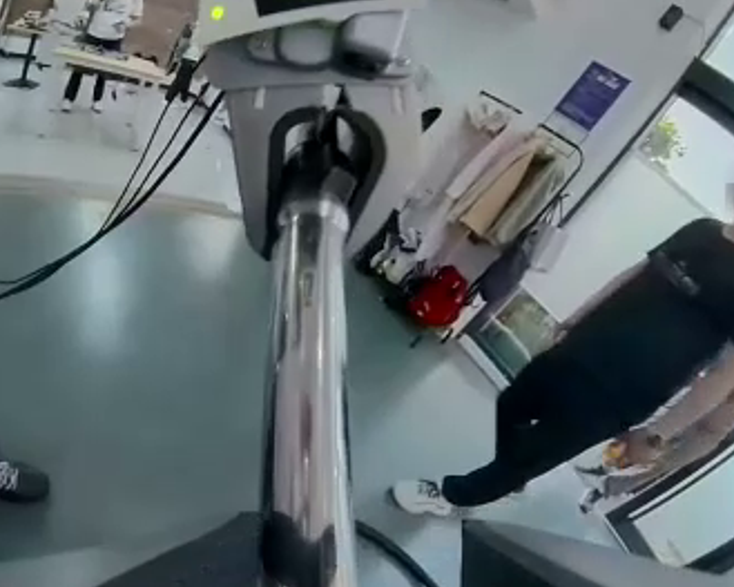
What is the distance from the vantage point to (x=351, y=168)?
21.2 cm

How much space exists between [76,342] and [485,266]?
2.229 metres

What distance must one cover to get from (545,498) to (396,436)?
1140mm

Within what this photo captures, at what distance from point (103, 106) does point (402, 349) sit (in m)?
4.490

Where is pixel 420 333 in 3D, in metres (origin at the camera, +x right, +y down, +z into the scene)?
(0.390, 0.285, 2.438)

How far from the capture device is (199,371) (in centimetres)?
116.0

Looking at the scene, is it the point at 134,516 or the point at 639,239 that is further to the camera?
the point at 639,239

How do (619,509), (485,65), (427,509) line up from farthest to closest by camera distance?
(485,65) → (619,509) → (427,509)

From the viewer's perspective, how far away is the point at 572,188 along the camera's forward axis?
1.959m

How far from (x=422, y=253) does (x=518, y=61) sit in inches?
63.53

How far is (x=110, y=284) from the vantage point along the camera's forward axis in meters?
1.241

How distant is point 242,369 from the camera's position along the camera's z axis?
1.284m

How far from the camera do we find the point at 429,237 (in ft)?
7.172

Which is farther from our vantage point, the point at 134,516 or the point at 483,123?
the point at 483,123

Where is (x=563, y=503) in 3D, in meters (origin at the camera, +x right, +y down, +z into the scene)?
(1.283, 1.295, 1.735)

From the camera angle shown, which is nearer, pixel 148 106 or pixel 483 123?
pixel 483 123

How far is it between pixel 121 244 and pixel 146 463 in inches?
45.60

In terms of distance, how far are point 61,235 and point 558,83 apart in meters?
3.039

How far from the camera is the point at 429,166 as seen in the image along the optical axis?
239.5 centimetres

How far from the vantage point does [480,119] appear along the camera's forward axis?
2141mm

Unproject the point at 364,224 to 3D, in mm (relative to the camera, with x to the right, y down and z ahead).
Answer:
(-1, -44, 216)

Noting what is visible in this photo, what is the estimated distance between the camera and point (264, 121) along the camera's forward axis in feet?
0.574

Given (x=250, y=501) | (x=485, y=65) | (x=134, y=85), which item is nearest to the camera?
(x=250, y=501)
